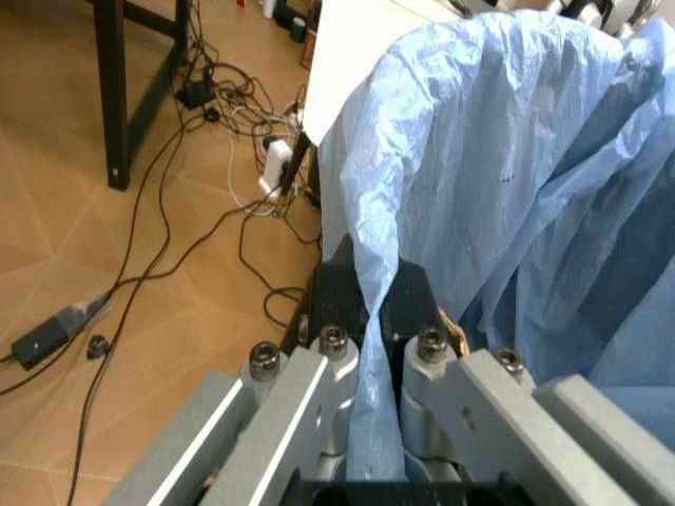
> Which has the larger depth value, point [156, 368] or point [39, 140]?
point [39, 140]
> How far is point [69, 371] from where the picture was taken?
approximately 31.8 inches
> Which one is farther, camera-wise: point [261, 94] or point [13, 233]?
point [261, 94]
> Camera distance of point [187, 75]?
approximately 60.8 inches
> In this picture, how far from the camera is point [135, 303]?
approximately 37.5 inches
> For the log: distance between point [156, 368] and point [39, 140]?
approximately 29.6 inches
